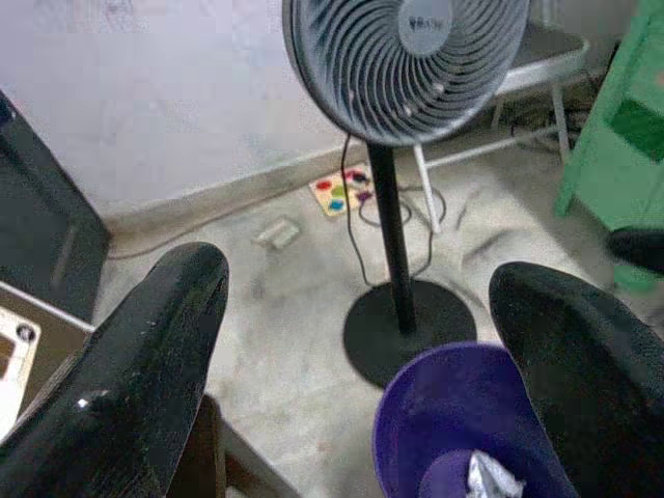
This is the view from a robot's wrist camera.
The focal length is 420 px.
### Pixel column 351, row 341 vs pixel column 387, row 130: is the first one farther from the camera?
yes

### Any idea how far pixel column 556, row 348 is from pixel column 314, row 335? A rough figure will do.
37 in

### Give the depth of pixel column 314, row 335 relative to the camera. A rough figure will do.
39 in

